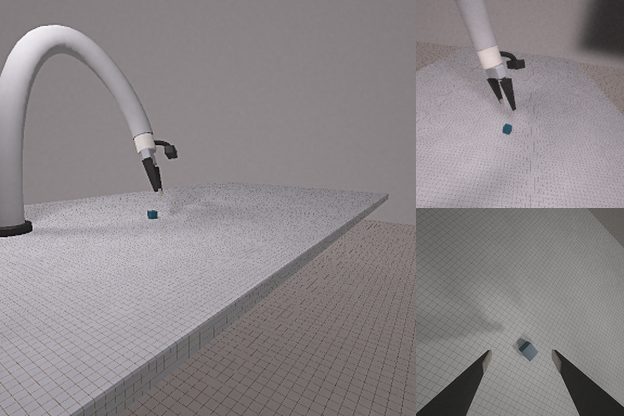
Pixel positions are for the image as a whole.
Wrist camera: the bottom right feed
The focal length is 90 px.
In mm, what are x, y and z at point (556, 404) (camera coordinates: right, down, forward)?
(69, 176, 176)

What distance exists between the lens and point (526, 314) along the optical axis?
18.4 centimetres

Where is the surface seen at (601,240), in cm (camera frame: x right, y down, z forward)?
(25.2, -21.9, 28.4)

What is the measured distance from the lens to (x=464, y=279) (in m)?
0.161

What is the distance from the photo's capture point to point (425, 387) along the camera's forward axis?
12.8 centimetres

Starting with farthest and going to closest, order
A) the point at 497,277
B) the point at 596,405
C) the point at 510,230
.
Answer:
the point at 510,230
the point at 497,277
the point at 596,405

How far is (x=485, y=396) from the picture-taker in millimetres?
146

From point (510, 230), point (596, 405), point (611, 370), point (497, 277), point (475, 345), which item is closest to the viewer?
point (596, 405)

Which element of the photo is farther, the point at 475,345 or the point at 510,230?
the point at 510,230

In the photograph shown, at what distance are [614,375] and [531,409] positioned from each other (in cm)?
22.0

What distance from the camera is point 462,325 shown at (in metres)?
0.151

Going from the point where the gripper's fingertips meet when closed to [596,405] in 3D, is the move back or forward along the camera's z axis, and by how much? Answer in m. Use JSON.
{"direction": "back", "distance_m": 0.059}

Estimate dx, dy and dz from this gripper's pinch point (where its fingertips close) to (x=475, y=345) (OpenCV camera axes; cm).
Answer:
(-7.4, 0.8, 4.8)

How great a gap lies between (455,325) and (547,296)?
18.3cm

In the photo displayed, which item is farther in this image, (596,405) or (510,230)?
(510,230)

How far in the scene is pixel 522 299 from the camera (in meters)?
0.185

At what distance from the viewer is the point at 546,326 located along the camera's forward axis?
0.630ft

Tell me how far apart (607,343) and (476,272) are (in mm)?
342

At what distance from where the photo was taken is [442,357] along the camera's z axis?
5.42 inches

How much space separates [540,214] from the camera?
0.229 meters

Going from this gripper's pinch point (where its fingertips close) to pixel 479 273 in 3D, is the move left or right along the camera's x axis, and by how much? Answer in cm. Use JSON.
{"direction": "left", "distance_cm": 7.6}

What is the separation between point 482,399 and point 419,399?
82mm

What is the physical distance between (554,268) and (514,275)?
0.331 ft

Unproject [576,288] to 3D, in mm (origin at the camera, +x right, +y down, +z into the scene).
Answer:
(140, -58, 229)

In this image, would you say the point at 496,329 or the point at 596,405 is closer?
the point at 596,405

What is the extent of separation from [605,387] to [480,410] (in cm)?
26.8

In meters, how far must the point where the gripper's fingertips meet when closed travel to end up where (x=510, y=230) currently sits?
0.243
